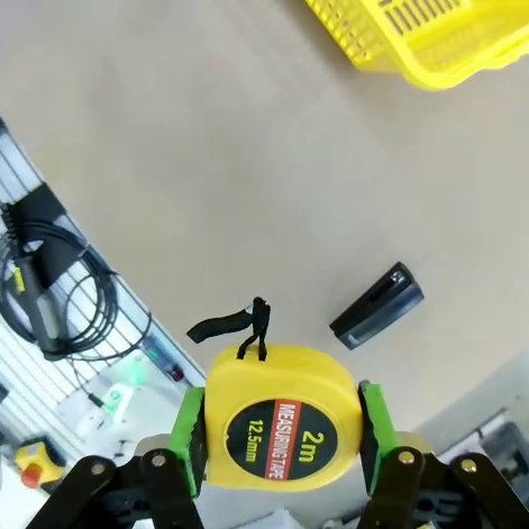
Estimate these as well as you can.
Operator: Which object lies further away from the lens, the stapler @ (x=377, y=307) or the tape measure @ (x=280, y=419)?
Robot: I think the stapler.
